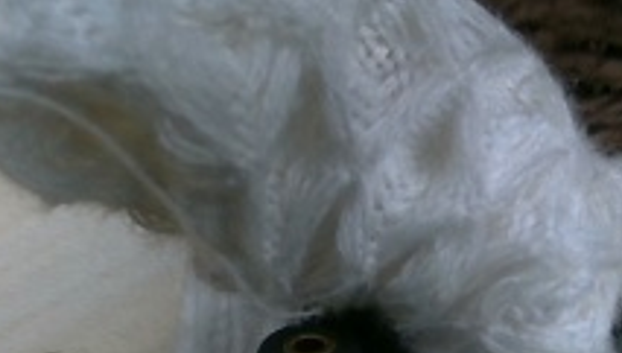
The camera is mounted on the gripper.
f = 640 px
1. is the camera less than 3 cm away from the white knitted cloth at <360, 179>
No.
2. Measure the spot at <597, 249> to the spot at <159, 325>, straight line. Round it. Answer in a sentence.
The distance is about 9 cm.
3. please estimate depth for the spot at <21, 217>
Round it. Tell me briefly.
14 cm or so.
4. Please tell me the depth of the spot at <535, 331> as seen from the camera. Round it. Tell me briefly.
Maybe 6 cm.
